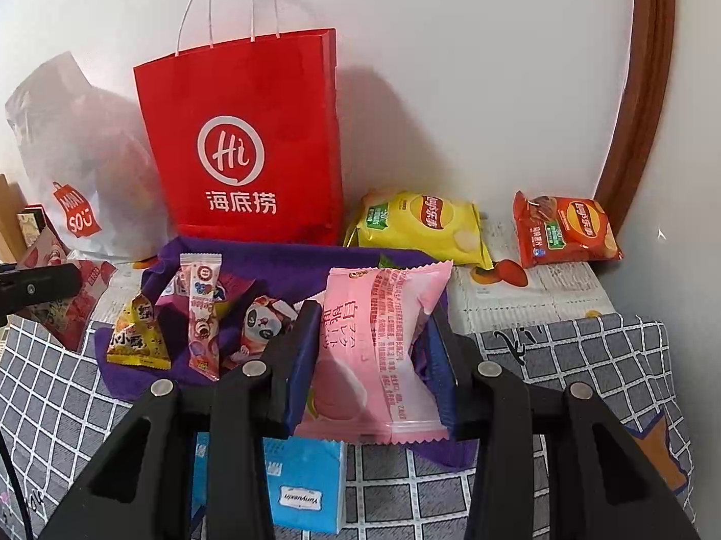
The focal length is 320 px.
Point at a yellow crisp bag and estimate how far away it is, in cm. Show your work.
Position in the image: (435, 226)
Endpoints: (361, 216), (480, 236)
Apparent span = sqrt((480 - 361)^2 + (236 - 216)^2) = 121 px
Real span ≈ 15.9 cm
Distance from the camera = focal length * real span / apparent span = 320 * 15.9 / 121 = 42.0 cm
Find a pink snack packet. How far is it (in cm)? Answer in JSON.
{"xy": [366, 394], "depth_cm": 8.8}
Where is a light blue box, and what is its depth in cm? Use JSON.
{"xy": [304, 470], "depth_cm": 15.5}
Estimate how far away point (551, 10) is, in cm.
30.8
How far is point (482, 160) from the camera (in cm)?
44.7
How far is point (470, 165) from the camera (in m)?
0.453
